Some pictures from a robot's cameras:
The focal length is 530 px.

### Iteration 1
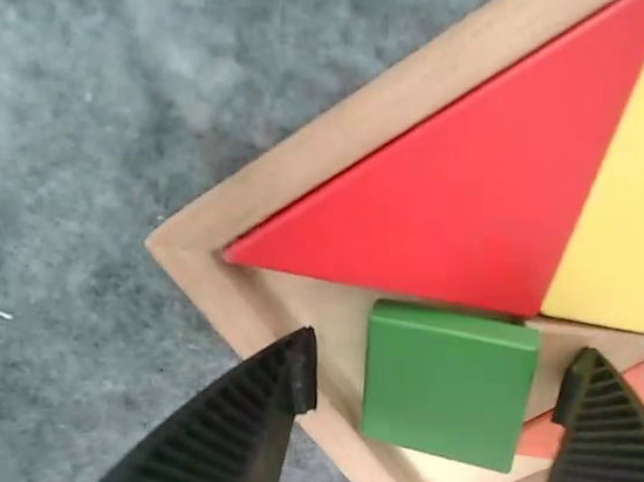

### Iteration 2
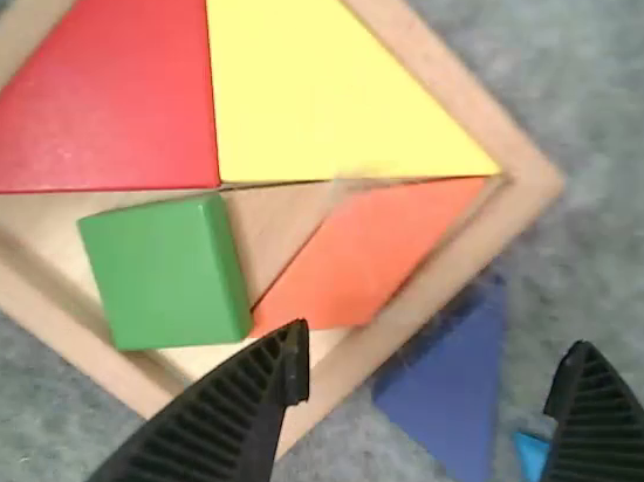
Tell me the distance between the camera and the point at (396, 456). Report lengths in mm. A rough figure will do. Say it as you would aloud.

one hundred fifty-six millimetres

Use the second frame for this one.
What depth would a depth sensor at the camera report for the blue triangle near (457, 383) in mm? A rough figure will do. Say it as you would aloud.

one hundred forty-three millimetres

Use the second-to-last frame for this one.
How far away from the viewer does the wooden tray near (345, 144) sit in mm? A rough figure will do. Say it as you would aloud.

one hundred millimetres

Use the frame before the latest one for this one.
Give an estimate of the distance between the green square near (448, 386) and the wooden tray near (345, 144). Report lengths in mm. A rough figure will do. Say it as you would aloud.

fifty-seven millimetres

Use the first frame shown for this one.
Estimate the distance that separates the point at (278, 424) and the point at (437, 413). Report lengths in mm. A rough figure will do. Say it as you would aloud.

thirty-eight millimetres

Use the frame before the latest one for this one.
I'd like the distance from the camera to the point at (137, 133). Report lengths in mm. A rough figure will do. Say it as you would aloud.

one hundred nine millimetres

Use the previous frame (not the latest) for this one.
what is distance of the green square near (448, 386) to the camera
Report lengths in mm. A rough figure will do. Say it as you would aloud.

one hundred fourteen millimetres

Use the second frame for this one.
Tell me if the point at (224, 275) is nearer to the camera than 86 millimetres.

nope

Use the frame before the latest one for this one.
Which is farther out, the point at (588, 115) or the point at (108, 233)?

the point at (108, 233)

